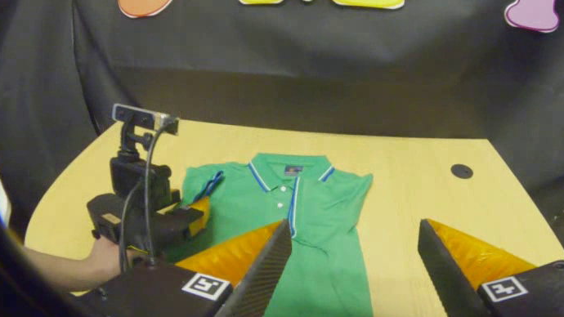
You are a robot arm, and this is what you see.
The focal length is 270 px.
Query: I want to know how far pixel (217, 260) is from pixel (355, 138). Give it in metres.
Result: 0.563 m
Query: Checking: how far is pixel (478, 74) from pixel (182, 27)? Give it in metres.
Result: 0.695 m
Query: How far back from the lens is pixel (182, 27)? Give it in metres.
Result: 0.521 m
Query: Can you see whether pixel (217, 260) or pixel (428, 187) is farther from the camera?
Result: pixel (428, 187)
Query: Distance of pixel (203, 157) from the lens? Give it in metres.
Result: 0.599 m
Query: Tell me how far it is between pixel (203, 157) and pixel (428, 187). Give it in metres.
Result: 0.496 m
